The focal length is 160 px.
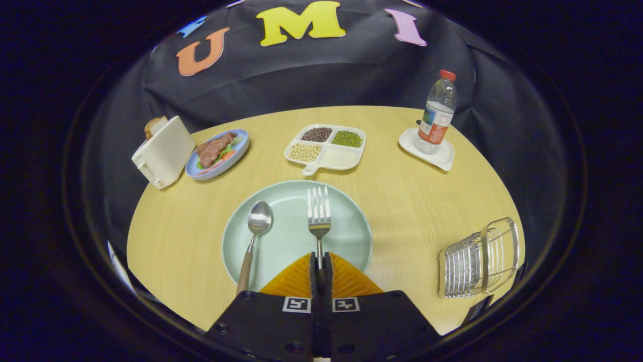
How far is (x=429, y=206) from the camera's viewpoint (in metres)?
0.235

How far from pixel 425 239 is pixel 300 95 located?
71.9 centimetres

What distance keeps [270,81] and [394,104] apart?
589 mm

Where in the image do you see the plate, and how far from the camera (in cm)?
(351,236), 20.5 cm

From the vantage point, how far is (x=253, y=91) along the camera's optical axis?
0.537m

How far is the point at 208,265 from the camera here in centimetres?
17.4

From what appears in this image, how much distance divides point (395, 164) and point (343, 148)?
0.378 feet

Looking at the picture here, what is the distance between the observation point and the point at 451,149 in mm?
315

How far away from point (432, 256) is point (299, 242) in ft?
0.645

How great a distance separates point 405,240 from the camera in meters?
0.201

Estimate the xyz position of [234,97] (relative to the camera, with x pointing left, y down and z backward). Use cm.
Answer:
(41.5, -45.7, -53.5)

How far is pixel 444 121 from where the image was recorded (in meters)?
0.237

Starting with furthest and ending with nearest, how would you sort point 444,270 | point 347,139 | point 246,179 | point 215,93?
point 215,93 → point 347,139 → point 246,179 → point 444,270

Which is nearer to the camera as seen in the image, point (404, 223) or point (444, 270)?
point (444, 270)

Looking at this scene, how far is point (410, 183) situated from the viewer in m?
0.274

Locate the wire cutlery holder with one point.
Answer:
(477, 259)

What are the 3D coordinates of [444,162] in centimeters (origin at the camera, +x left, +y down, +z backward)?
(-26.8, -6.1, -29.2)

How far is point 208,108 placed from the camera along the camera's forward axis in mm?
532

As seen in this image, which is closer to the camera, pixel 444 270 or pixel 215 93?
pixel 444 270
